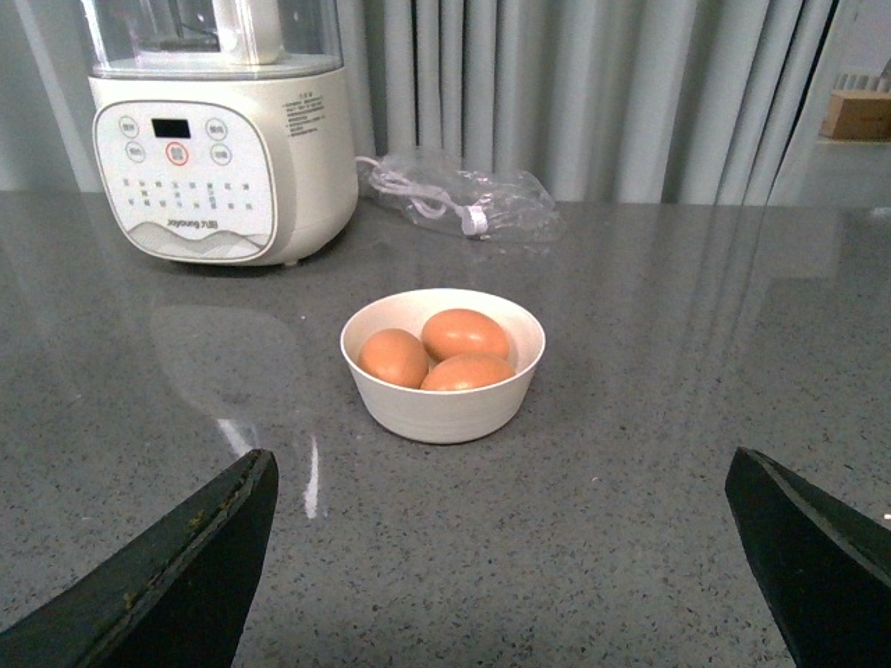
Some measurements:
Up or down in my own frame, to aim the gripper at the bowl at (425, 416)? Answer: down
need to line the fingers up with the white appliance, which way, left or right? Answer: left
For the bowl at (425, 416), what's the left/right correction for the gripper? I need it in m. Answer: left by 0.020 m
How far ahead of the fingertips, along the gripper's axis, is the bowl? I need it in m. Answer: around 0.157 m
